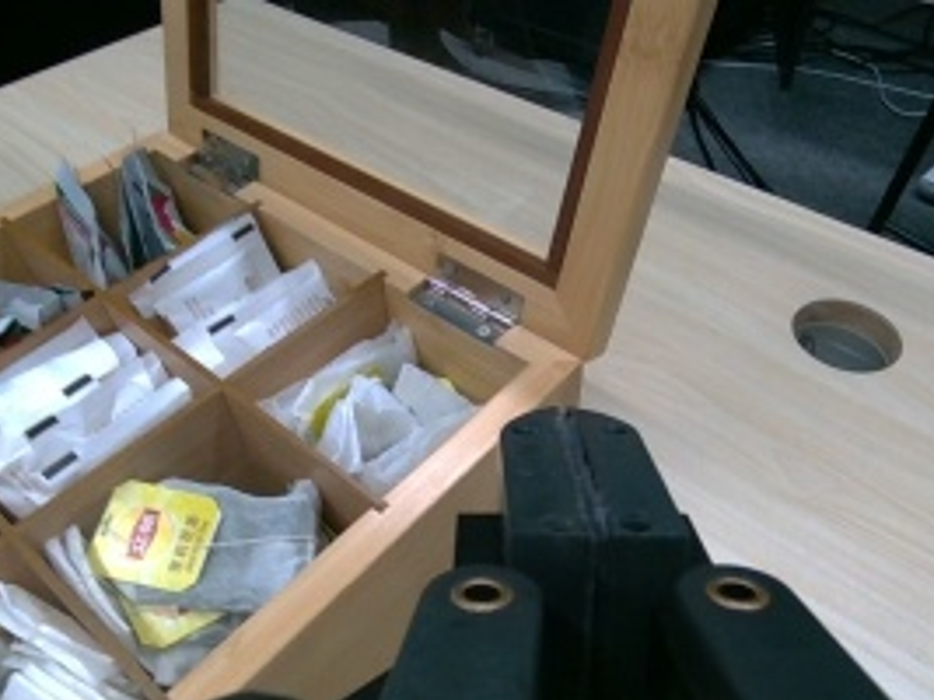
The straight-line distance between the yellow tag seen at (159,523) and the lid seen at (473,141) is 15 centimeters.
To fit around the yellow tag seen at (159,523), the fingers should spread 3 centimeters.
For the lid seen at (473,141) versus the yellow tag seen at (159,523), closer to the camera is the yellow tag.
